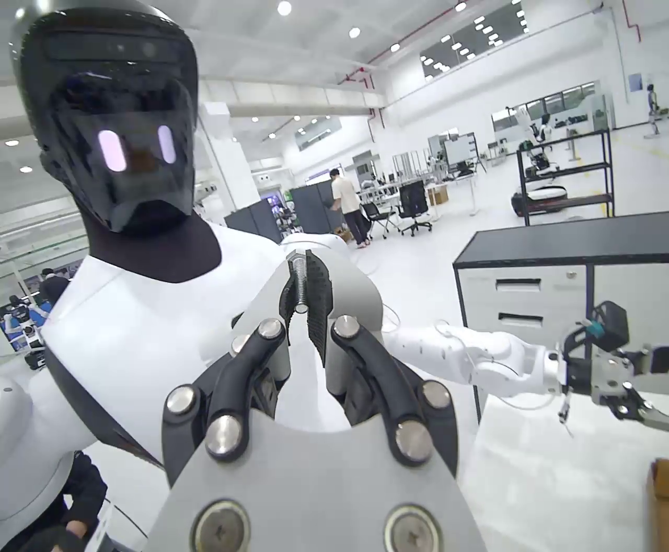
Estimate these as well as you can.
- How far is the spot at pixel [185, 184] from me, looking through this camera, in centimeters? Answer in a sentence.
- The distance between the lens and the spot at pixel [185, 184] is 30cm.
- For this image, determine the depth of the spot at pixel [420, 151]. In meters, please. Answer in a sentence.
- The spot at pixel [420, 151] lies at roughly 6.75m from the camera.
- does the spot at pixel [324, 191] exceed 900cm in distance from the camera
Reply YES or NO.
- NO.
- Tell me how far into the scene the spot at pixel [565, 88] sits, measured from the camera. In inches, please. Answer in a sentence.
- The range from the camera to the spot at pixel [565, 88] is 167in.
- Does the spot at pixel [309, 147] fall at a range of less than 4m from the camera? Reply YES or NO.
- NO.
